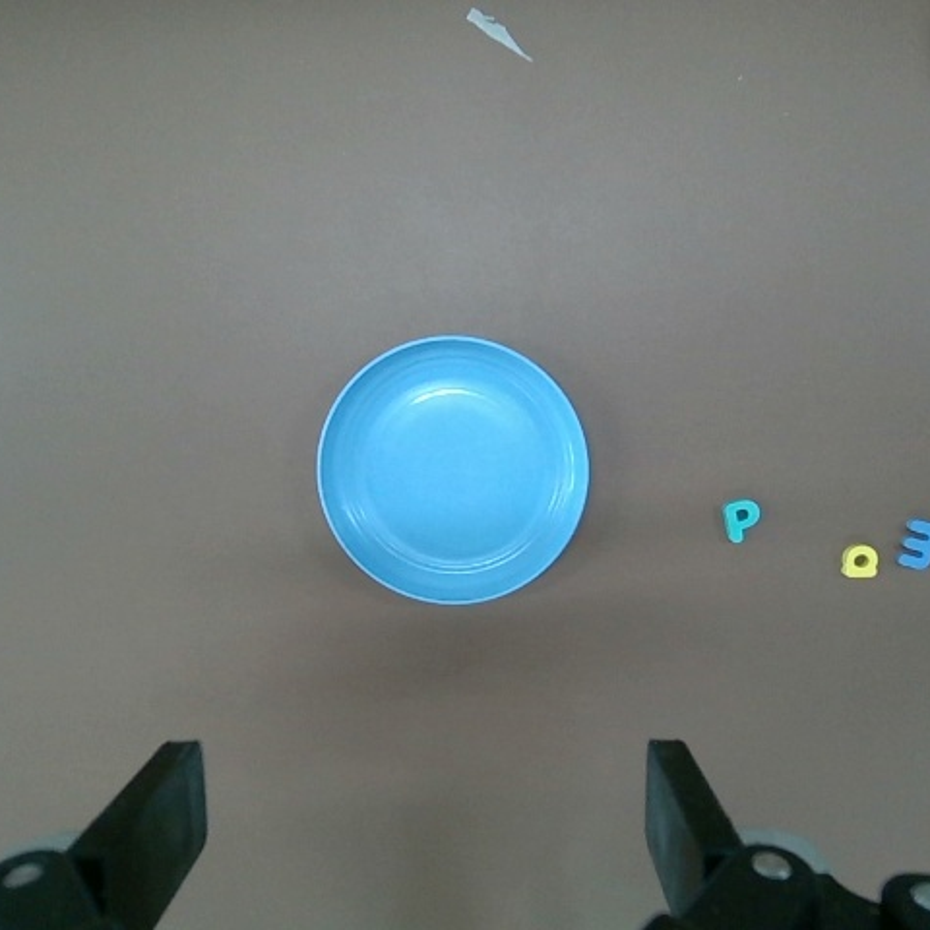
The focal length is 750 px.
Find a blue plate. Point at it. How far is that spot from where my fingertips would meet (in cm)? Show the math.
Where the fingertips would meet: at (427, 757), depth ≈ 16.4 cm
Blue plate: at (454, 456), depth ≈ 56.2 cm
Forward = object depth − fingertip depth = 56.2 − 16.4 = 39.8 cm
Right of the fingertips ≈ -0.5 cm
Down from the fingertips ≈ -7.5 cm
Total distance = √(forward² + right² + down²) = √(39.8² + (-0.5)² + (-7.5)²) = 40.5 cm
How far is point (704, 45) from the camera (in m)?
0.527
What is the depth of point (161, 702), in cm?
60.0
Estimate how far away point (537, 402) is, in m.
0.551
